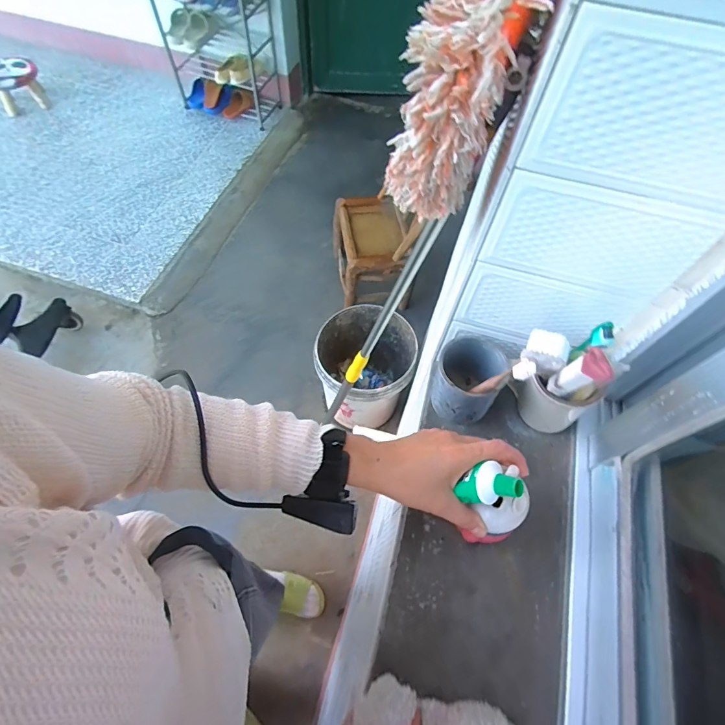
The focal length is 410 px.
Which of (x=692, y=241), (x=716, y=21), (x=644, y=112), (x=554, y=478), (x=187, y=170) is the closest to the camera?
(x=716, y=21)

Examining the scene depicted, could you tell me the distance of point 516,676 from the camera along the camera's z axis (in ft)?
1.297

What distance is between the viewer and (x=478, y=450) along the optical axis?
1.207ft

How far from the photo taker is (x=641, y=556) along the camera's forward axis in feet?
1.257

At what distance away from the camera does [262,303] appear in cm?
175.6

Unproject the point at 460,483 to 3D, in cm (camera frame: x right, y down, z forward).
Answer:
(8.8, 11.0, 37.0)

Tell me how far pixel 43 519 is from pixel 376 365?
1.403 meters

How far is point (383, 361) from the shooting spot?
1.526m

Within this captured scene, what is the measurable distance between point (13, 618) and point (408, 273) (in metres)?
0.539

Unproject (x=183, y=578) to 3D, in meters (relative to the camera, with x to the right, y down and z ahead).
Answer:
(-0.165, 0.199, 0.376)

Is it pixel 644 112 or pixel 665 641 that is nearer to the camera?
pixel 644 112

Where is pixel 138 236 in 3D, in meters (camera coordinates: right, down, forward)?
(-1.117, -0.629, 2.037)

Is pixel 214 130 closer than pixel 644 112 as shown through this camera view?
No

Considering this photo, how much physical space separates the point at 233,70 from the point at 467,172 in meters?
2.419

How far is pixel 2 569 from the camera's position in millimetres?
155

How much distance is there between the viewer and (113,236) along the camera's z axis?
6.605 feet

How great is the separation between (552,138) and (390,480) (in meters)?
0.293

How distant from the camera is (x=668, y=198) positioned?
0.304 meters

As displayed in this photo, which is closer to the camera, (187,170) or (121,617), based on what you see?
(121,617)

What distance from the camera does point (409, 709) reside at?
0.356 meters

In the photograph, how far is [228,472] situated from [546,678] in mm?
359

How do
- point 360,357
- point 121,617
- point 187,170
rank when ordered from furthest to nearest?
point 187,170 → point 360,357 → point 121,617

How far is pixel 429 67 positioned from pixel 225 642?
511mm
